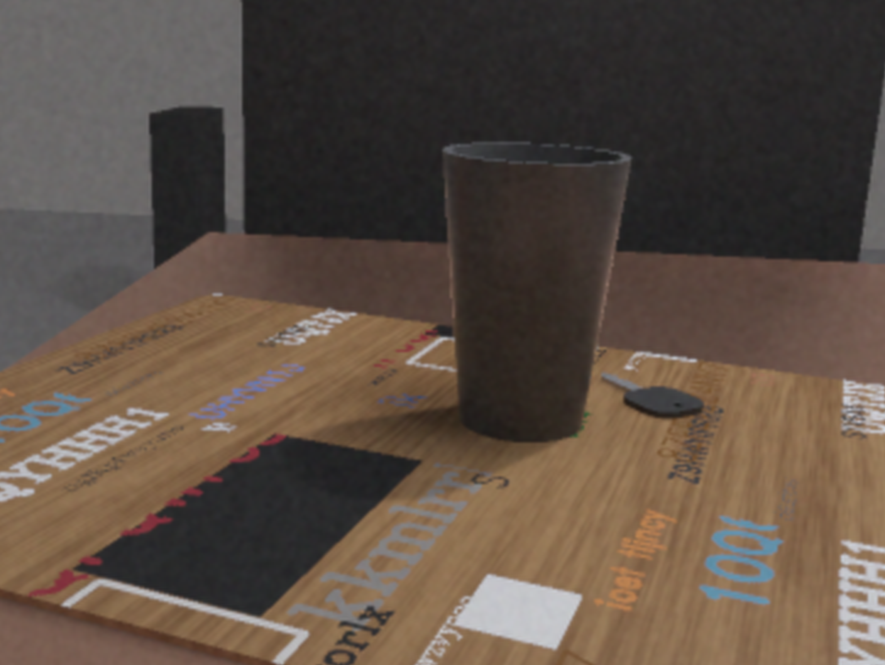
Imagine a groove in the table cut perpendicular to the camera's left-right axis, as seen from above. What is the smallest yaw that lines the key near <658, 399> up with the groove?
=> approx. 31°
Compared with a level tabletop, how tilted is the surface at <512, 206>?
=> approx. 84°
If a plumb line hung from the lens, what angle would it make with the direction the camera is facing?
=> approx. 74°
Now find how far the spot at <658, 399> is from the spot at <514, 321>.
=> approx. 9.1 centimeters
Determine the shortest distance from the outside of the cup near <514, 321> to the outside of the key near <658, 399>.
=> approx. 2.5 centimeters
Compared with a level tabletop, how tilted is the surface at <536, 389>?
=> approx. 84°
